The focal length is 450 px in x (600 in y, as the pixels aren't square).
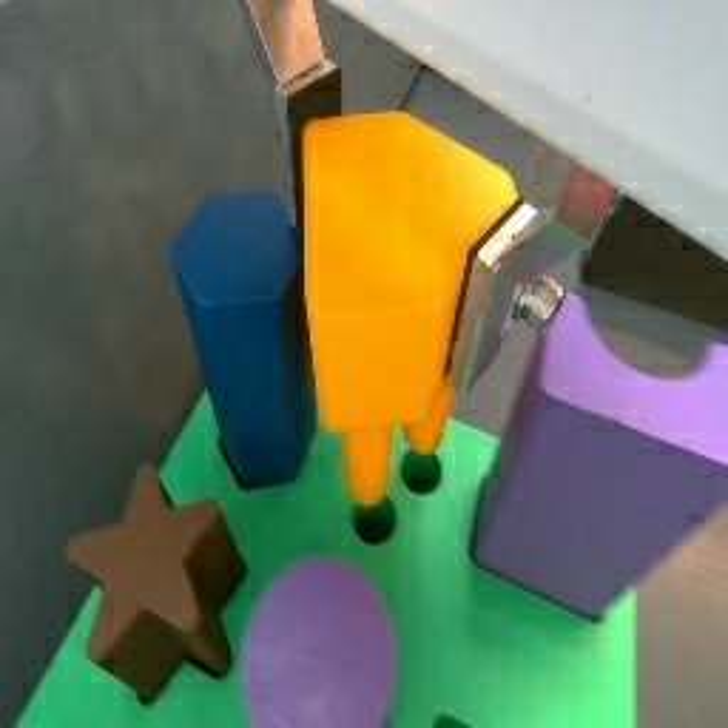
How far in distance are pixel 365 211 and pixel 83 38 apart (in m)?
0.24

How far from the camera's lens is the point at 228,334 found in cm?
15.7

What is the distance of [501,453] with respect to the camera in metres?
0.18

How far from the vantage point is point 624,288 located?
0.36 metres

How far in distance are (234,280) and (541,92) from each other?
111mm

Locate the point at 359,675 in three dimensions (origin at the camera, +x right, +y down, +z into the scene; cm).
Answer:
(0.1, 7.2, 13.8)

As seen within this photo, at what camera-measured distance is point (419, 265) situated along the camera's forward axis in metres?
0.11

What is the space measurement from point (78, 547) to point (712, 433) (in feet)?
0.67

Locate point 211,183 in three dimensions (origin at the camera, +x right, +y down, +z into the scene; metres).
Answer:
(-0.100, -0.096, 0.309)

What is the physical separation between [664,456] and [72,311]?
10.55 inches

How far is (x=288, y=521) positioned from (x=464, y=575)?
8.5 cm

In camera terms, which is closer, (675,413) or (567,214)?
(567,214)

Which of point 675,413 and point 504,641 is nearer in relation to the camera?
point 675,413

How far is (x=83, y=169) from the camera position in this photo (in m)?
0.25

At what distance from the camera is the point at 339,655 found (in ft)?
0.46

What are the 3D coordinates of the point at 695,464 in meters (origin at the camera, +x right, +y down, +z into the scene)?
(0.095, 0.020, 0.123)

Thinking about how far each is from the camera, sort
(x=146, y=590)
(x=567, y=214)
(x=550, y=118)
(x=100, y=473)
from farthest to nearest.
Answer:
(x=100, y=473) > (x=146, y=590) > (x=567, y=214) > (x=550, y=118)

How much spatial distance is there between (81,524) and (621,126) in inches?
10.19

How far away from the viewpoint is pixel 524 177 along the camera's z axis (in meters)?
0.43

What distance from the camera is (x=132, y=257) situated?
26.4cm

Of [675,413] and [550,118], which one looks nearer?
[550,118]

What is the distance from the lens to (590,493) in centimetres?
14.7

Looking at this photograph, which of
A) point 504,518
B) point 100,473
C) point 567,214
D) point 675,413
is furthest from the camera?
point 100,473
